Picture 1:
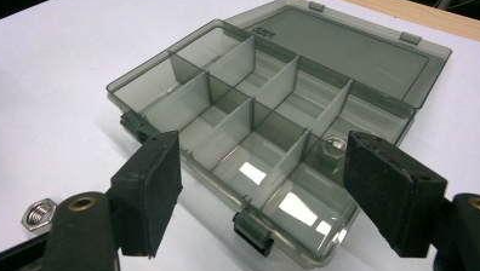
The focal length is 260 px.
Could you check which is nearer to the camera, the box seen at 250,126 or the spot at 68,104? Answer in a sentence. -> The box seen at 250,126 is in front.
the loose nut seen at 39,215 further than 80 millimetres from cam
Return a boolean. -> true
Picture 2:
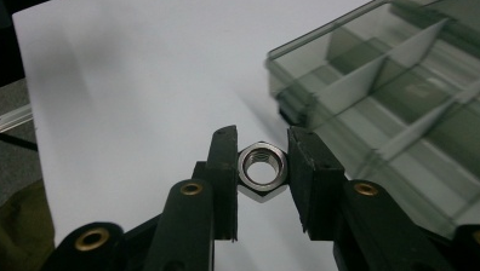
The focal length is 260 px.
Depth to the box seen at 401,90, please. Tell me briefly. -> 178 millimetres from the camera.
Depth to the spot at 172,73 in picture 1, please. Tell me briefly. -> About 252 millimetres.
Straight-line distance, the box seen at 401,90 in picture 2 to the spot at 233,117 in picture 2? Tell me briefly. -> About 121 millimetres apart.
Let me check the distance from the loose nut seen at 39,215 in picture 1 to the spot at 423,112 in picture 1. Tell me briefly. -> About 315 millimetres.
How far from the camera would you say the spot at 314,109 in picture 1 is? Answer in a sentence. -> The camera is 238 millimetres from the spot at 314,109 in picture 1.
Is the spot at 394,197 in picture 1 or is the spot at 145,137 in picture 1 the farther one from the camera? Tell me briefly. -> Farther: the spot at 145,137 in picture 1
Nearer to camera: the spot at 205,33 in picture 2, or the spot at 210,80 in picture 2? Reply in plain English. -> The spot at 210,80 in picture 2, by the look of it.
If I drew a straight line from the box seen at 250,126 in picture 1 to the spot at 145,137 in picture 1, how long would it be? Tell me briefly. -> Approximately 82 millimetres.
